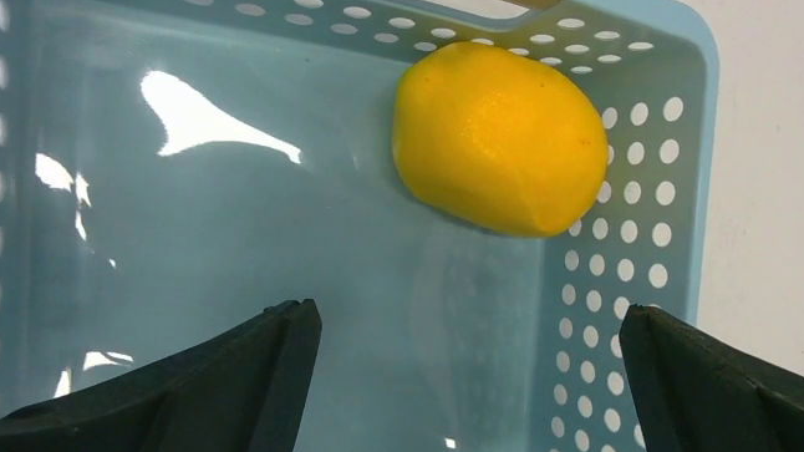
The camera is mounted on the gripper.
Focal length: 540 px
1. If x were measured leftward from the right edge, which of the basket at (177, 75) and the image centre would have the higher x, the object or the centre?
the object
2. Which image direction, right or left, takes a centred tool away from the basket at (177, 75)?
right
